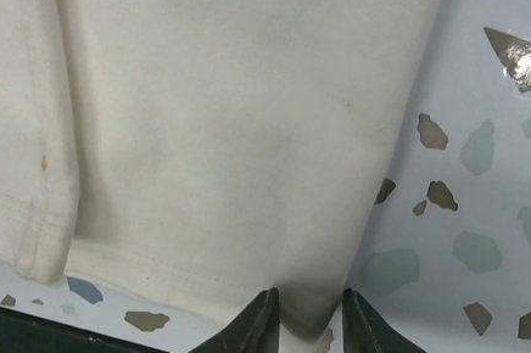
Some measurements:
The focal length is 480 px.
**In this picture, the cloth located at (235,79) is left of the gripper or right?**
Left!

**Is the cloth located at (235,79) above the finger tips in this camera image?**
Yes.

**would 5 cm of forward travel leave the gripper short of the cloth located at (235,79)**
No.

